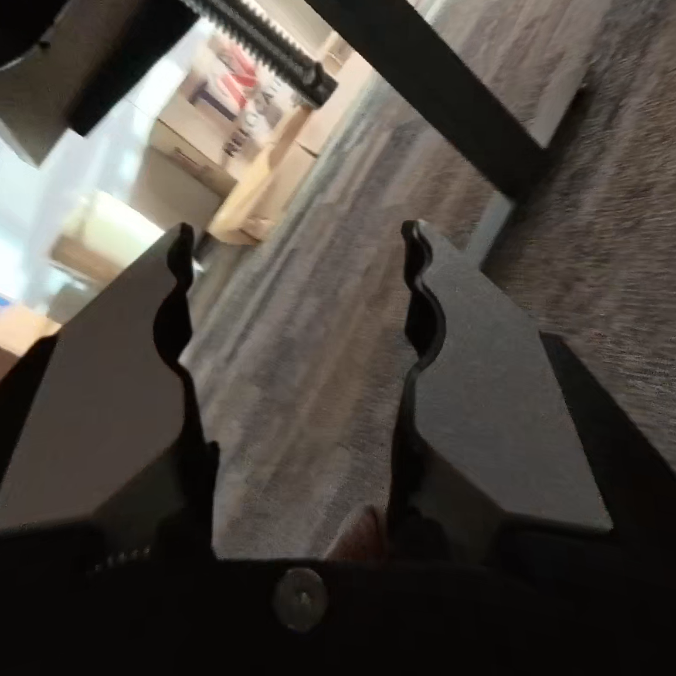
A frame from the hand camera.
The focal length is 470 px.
Measure how far the black table leg located at x=409, y=53 and the surface at x=106, y=62 are from each other. -> 45.9 cm
Depth reading at the surface at x=224, y=529? -> 115.7 cm
the black table leg located at x=409, y=53 or the surface at x=106, y=62 nearer to camera -> the surface at x=106, y=62
When you look at this photo, can you tell me which of the two, the surface at x=586, y=577 or the surface at x=49, y=118, is positioned farther away from the camera that took it? -> the surface at x=49, y=118
Tell me the distance between the camera and the surface at x=334, y=4. -> 65.2 cm
Let me know the depth of the surface at x=565, y=174. -> 84.1 cm
